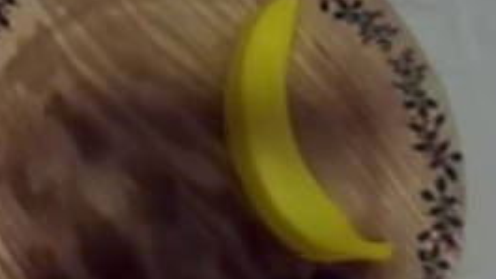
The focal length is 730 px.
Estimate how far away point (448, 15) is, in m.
0.42
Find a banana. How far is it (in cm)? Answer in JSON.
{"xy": [300, 214], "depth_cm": 34.3}
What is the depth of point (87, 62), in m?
0.36
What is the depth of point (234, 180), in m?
0.37
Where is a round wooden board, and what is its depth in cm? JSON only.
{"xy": [87, 261], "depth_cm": 33.9}
